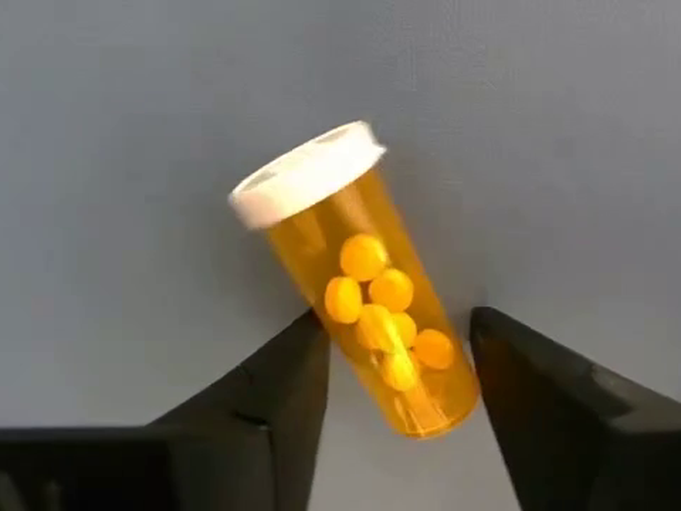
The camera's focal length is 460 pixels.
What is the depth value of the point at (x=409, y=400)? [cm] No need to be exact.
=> approximately 9 centimetres
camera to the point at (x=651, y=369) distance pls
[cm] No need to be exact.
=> approximately 11 centimetres
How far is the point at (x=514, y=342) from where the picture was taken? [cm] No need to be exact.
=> approximately 8 centimetres
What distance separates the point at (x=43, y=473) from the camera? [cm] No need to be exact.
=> approximately 4 centimetres
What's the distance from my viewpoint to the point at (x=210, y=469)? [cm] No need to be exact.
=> approximately 4 centimetres
